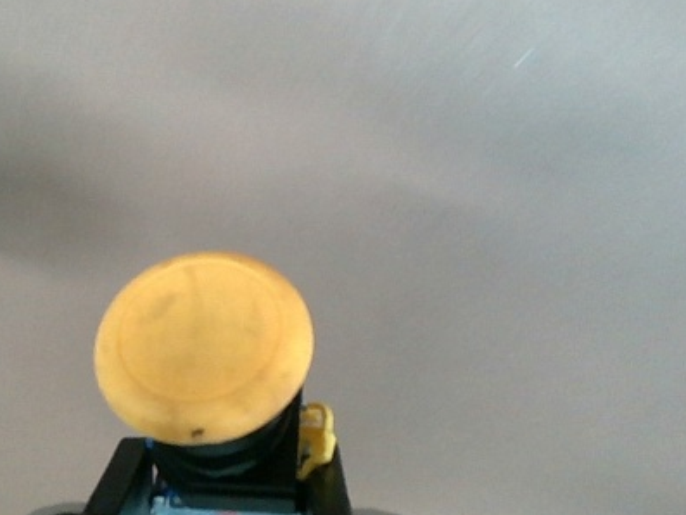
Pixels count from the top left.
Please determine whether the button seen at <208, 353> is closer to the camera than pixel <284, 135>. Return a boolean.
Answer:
True
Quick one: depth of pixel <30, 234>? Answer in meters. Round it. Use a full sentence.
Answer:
In this image, the depth of pixel <30, 234> is roughly 0.26 meters.
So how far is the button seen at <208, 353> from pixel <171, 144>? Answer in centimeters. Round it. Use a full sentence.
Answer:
The direct distance between the button seen at <208, 353> and pixel <171, 144> works out to 16 centimeters.
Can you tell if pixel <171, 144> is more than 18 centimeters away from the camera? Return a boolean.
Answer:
True
